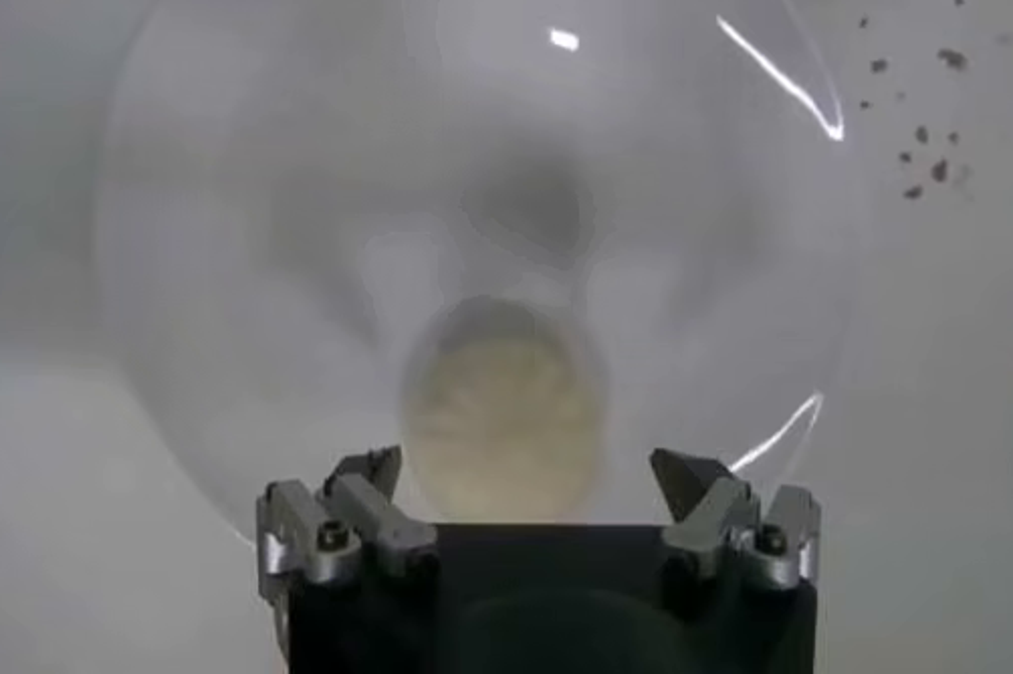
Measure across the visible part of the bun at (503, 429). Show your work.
True span ≈ 8.5 cm
Edge pixels: (406, 429), (598, 429)
Span in the image = 598 - 406 = 192 px
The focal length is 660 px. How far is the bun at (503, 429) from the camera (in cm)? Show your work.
Depth = focal length · true span / span in the image = 660 · 8.5 / 192 = 29.2 cm
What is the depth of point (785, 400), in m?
0.314
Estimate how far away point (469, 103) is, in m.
0.287
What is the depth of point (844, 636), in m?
0.324
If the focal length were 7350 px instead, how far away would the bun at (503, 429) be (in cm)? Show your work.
Depth = focal length · true span / span in the image = 7350 · 8.5 / 192 = 325.4 cm
